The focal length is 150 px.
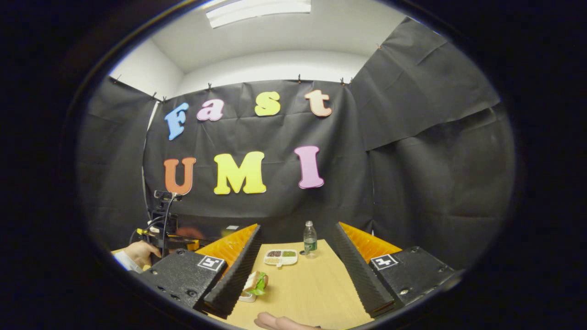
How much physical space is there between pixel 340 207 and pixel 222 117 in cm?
120.9

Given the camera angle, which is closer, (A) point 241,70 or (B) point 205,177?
(B) point 205,177

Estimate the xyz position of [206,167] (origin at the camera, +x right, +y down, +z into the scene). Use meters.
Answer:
(-0.648, -0.001, 0.960)

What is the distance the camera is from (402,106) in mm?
595

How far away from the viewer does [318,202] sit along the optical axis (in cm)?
101.6

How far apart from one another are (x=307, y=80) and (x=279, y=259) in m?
1.597

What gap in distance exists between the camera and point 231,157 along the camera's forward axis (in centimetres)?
101.6

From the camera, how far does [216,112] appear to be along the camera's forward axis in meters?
1.023

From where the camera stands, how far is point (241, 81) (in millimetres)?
1163

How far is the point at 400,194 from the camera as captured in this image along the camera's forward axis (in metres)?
0.706

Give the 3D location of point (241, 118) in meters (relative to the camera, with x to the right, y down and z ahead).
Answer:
(-0.420, -0.455, 1.074)

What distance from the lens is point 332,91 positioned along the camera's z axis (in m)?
1.160

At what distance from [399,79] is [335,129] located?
66.6 centimetres

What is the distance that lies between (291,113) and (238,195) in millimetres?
815

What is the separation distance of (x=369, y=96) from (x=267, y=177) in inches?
40.63

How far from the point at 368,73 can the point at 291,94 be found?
0.695 m

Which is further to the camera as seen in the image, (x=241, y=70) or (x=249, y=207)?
(x=241, y=70)

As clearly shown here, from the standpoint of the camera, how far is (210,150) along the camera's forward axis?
99.1 cm

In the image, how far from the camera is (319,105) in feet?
3.686

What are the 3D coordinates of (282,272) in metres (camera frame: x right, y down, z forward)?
(-0.050, 0.533, 0.505)

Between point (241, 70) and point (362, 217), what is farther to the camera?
point (241, 70)
